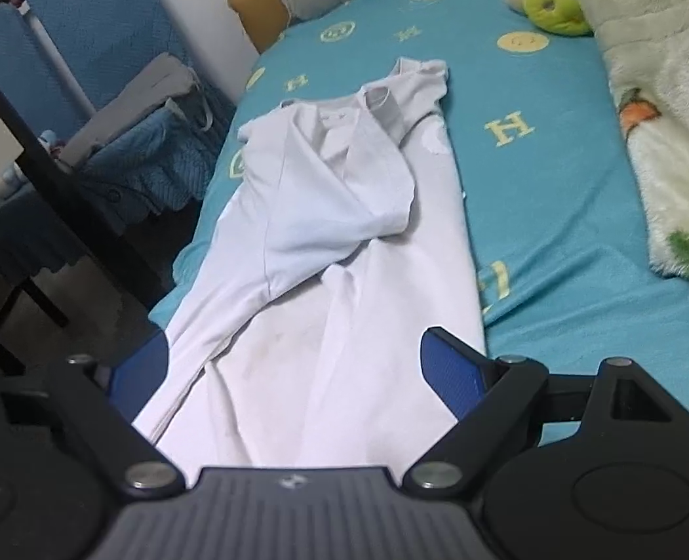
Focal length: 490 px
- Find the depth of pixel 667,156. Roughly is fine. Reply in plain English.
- Pixel 667,156 has a depth from the camera of 0.30 m.
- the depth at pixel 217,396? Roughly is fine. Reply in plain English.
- The camera is separated from pixel 217,396 by 0.35 m.
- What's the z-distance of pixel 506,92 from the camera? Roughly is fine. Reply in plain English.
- Measured from the camera, pixel 506,92 is 0.50 m away.
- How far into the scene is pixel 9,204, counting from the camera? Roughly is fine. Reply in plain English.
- Pixel 9,204 sits 1.06 m from the camera.
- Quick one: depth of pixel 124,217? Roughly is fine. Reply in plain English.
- Pixel 124,217 is at a depth of 1.11 m.
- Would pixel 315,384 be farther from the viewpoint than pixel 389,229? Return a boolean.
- False
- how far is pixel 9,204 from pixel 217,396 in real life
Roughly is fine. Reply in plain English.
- From pixel 217,396 to pixel 9,204 it is 1.09 m.
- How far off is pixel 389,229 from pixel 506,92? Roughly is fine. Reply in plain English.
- The distance of pixel 506,92 from pixel 389,229 is about 0.24 m.
